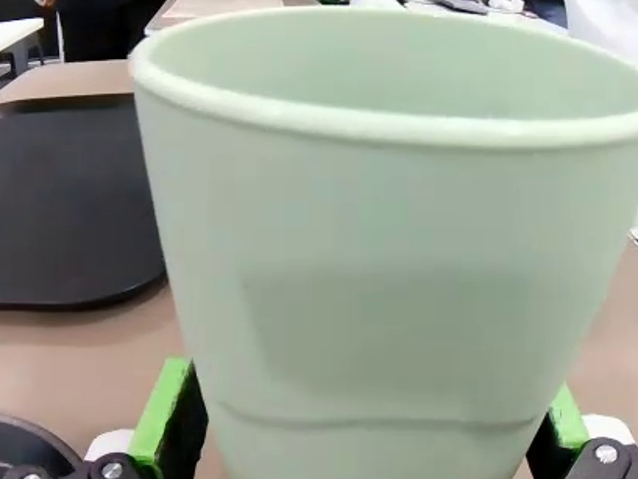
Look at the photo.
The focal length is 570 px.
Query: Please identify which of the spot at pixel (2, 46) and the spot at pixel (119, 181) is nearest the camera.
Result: The spot at pixel (119, 181)
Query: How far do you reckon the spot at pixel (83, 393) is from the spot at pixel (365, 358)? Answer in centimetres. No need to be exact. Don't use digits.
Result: Twenty centimetres
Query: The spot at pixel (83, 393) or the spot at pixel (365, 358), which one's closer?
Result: The spot at pixel (365, 358)
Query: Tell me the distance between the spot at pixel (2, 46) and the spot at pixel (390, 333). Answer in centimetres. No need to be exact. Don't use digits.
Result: One hundred fourteen centimetres
